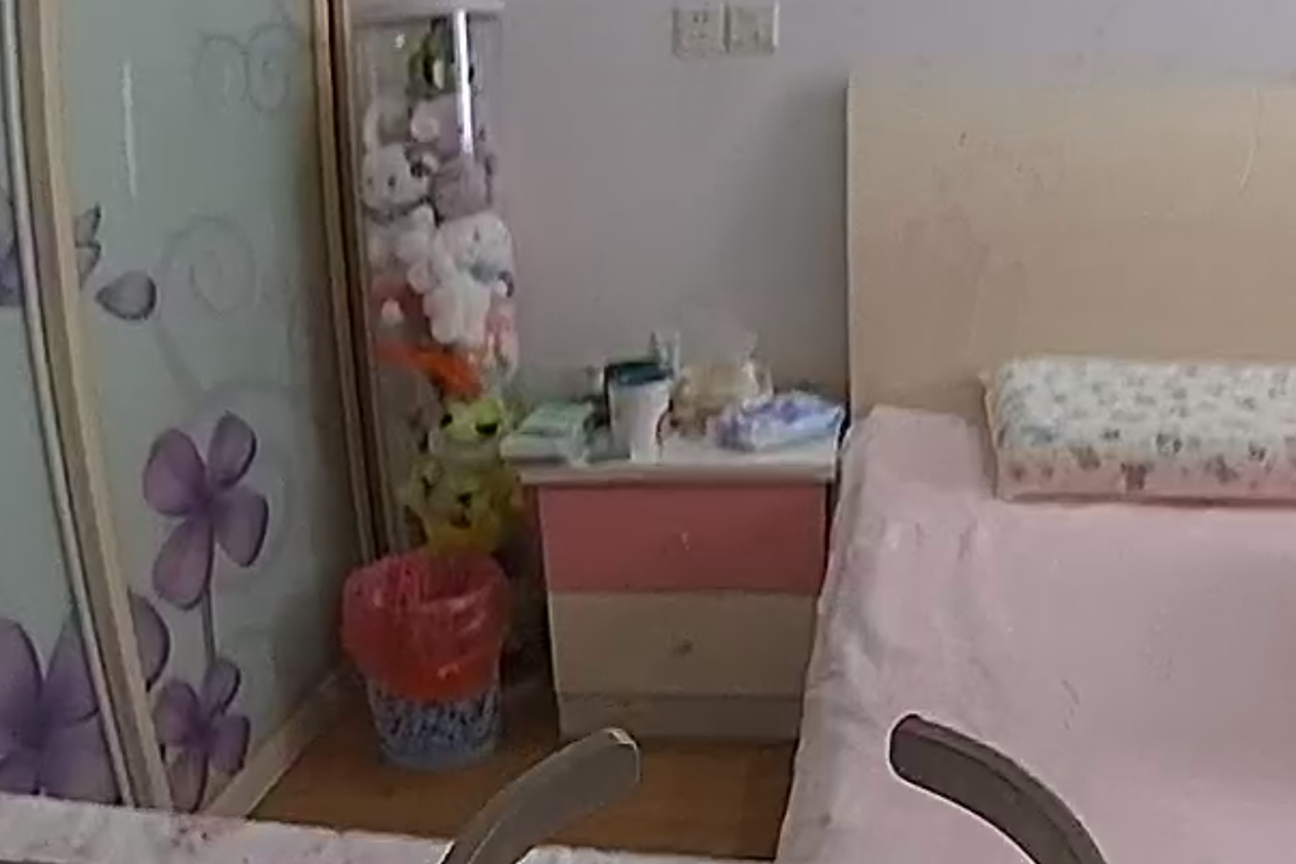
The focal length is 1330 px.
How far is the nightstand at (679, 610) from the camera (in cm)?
209.2
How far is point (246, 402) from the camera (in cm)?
191.3
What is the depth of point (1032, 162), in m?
2.009
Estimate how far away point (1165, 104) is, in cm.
195.7
